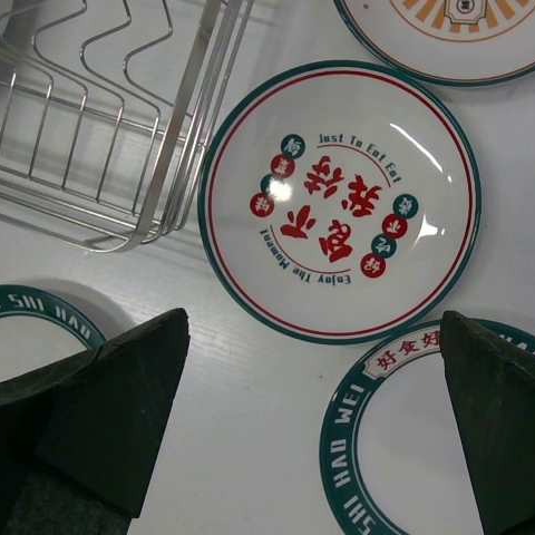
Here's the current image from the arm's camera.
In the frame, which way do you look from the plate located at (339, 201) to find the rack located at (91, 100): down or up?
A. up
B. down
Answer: A. up
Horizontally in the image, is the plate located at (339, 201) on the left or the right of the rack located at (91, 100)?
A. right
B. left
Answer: A. right
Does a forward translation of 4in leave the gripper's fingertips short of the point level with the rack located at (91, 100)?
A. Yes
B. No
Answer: A. Yes
